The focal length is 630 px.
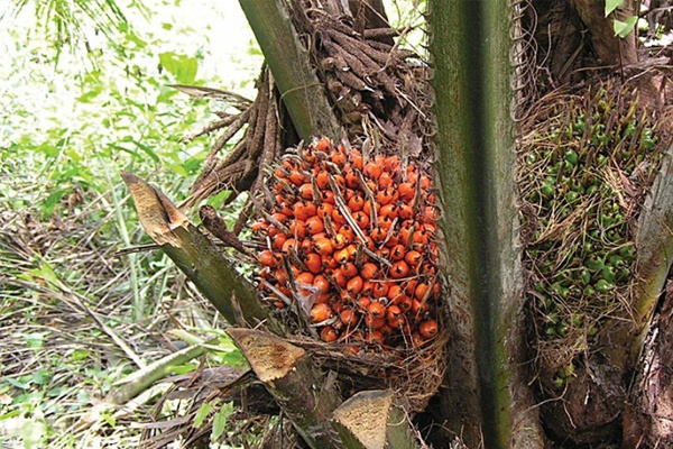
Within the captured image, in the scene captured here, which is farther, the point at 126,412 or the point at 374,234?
the point at 126,412

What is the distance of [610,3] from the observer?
1038 mm

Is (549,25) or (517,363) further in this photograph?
(549,25)

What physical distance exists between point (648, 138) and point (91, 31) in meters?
3.30

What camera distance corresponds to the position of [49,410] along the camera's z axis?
261cm

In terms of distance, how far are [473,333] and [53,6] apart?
6.24 feet

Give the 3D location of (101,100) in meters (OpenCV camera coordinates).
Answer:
(-1.63, -0.86, 4.40)

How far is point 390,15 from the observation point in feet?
12.2

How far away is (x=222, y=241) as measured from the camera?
1.28 meters

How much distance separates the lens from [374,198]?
50.4 inches

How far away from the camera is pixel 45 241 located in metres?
3.52

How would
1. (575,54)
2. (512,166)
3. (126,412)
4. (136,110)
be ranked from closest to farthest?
(512,166)
(575,54)
(126,412)
(136,110)

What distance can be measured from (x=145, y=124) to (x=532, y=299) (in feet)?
11.3

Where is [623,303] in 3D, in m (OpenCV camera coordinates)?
(0.53, 0.15, 1.18)

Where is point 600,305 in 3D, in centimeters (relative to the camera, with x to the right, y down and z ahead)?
(50, 15, 120)

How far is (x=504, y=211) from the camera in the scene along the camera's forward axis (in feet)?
3.28

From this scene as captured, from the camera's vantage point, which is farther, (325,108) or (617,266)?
(325,108)

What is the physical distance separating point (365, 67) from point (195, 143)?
2.56 m

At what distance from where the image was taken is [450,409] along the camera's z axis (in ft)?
4.21

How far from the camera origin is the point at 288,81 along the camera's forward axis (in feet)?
5.38

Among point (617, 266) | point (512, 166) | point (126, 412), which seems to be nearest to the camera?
point (512, 166)

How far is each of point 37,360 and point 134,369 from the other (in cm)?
43

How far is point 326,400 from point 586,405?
54 centimetres
